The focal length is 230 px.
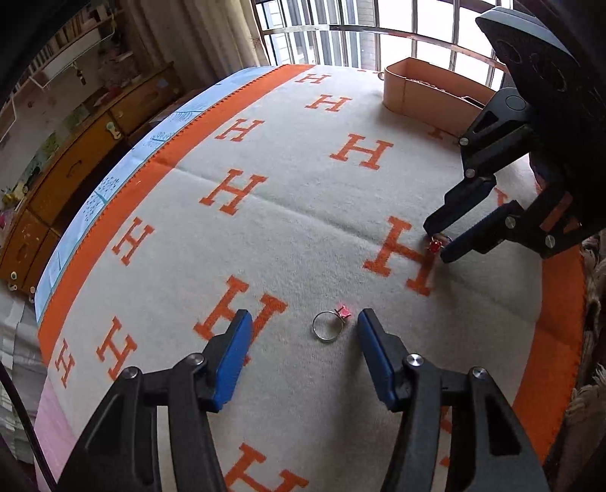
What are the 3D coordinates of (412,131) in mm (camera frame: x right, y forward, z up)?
(116, 199, 132)

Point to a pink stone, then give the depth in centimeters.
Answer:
(328, 324), 12.6 centimeters

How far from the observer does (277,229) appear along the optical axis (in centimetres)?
16.2

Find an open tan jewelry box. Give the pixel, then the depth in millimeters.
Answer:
(424, 88), 170 millimeters

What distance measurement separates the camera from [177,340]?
134 millimetres

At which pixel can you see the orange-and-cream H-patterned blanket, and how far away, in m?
(287,211), 0.168 m

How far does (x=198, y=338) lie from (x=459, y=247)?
169 mm

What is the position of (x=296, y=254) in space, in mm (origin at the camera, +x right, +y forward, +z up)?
(-3, 150, 2)

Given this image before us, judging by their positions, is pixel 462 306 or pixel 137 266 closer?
pixel 462 306

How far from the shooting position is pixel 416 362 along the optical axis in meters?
0.073

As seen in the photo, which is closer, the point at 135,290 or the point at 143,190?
the point at 135,290

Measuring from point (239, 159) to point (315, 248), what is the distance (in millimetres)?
129

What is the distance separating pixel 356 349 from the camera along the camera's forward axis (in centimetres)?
11.8

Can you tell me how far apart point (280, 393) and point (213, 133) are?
28.5 cm

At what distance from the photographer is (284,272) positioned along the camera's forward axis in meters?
0.146

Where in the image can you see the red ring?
[434,246]

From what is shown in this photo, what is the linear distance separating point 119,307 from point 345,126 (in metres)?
0.279

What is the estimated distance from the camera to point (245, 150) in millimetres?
216

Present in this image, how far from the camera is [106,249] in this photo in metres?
0.188

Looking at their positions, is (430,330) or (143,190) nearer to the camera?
(430,330)

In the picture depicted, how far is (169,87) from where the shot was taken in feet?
2.229
